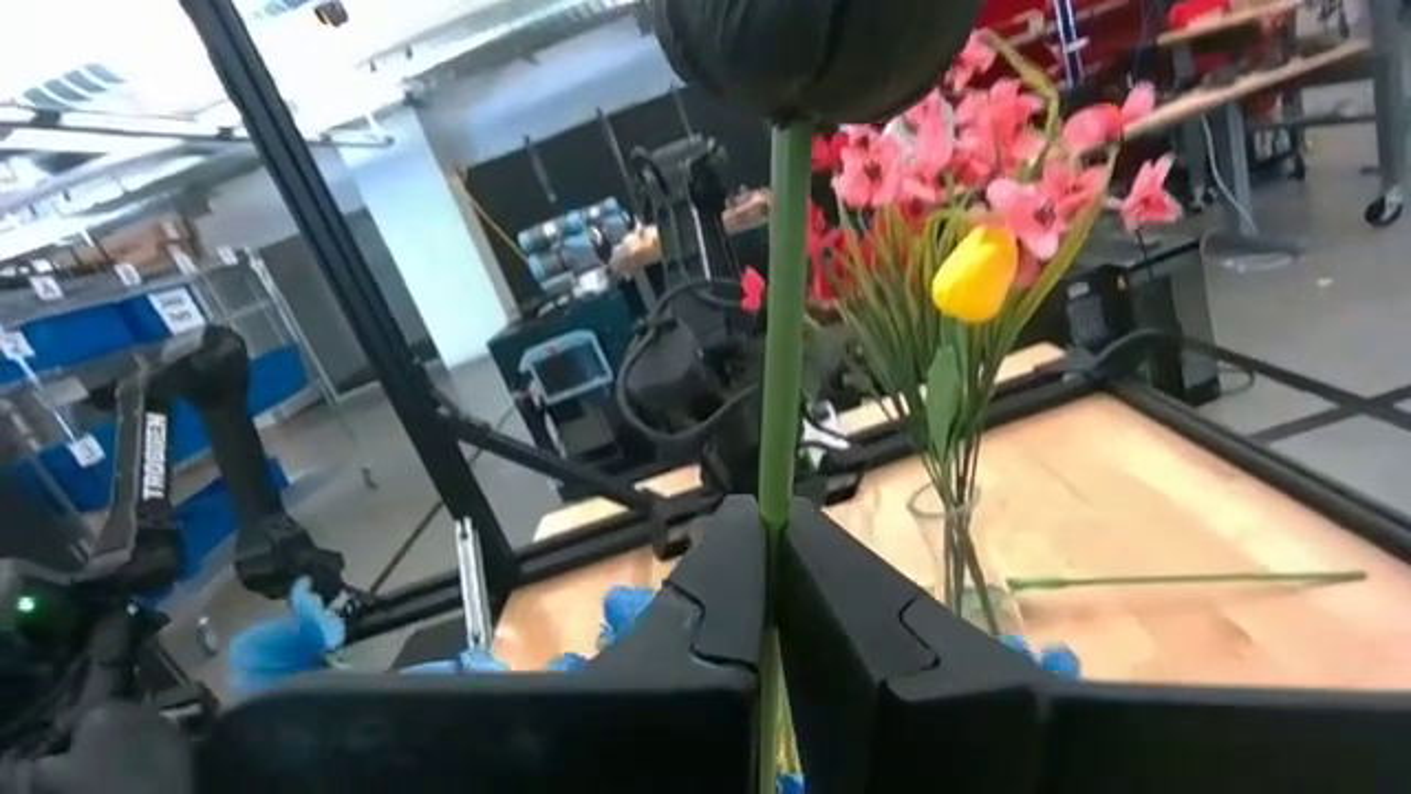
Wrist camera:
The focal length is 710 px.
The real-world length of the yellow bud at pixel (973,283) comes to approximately 4.5 cm.
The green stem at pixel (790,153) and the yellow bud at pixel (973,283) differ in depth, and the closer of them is the green stem.
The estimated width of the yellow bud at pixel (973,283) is 3.1 cm.
